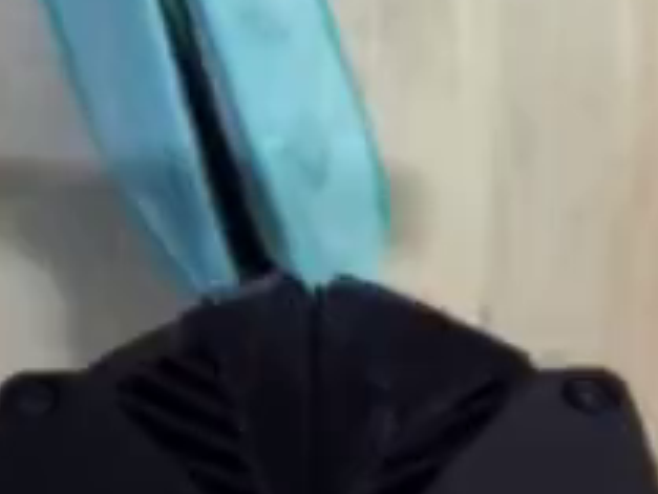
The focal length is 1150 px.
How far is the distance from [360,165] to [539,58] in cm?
11.4

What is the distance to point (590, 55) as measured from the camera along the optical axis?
0.422 m

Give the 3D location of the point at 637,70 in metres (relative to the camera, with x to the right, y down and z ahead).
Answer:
(0.113, -0.065, 0.426)

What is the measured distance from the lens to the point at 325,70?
1.083ft

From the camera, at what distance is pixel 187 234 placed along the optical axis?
0.320m

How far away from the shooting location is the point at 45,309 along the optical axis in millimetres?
394

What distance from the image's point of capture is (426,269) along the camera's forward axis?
1.375ft

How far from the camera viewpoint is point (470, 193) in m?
0.419

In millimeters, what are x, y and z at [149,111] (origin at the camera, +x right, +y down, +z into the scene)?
(-49, -37, 311)

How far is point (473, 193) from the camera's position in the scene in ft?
1.376

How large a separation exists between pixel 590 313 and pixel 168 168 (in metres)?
0.191

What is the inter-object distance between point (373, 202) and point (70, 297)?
11.9cm

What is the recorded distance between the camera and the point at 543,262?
0.428m

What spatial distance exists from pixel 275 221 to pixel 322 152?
0.088ft

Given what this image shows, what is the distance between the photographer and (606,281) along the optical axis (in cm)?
43.4

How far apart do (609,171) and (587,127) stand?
1.9 centimetres

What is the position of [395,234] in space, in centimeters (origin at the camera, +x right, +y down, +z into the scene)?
(2.4, -0.5, 41.5)
